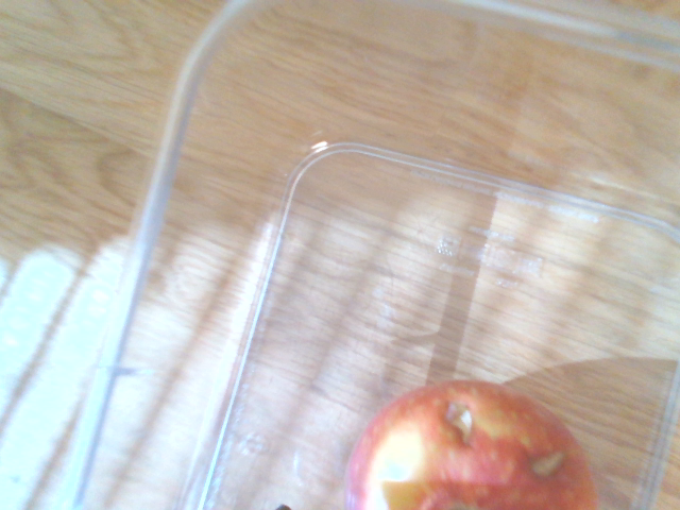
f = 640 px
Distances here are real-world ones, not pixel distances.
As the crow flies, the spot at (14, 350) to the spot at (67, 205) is 2.2 inches.
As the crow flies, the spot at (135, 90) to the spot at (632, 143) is 7.3 inches.
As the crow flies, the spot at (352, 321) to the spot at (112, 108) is 4.8 inches.
